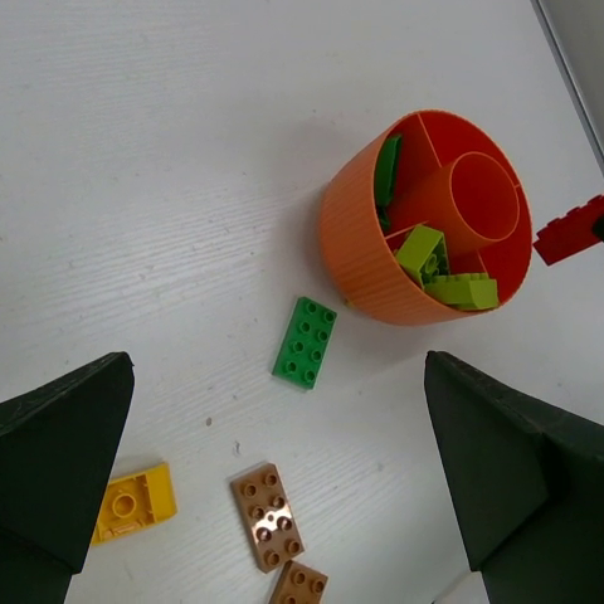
Input: From the camera's view, does the small yellow lego at x=137, y=500 sit left or right of the gripper?
Output: left
Input: Which way does the green brick at x=420, y=257 have to go in the picture to reach the small yellow lego at x=137, y=500? Up or down?
Output: down
Input: Which sideways move, left or right, lines the gripper up with the green lego at x=300, y=357?
Output: right
